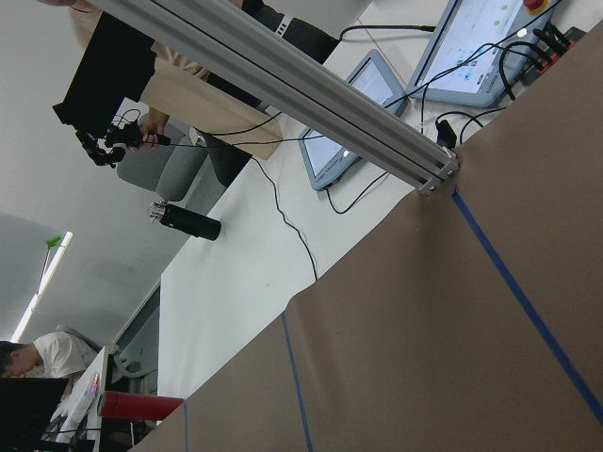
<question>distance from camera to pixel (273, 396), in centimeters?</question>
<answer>81.3 centimeters</answer>
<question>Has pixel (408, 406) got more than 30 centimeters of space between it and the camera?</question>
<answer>Yes</answer>
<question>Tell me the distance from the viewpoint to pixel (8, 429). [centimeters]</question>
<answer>176.0 centimeters</answer>
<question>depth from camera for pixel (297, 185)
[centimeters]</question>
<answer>116.8 centimeters</answer>
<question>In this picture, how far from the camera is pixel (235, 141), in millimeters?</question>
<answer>1256 millimeters</answer>
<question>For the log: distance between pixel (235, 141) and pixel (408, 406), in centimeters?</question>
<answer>89.9 centimeters</answer>
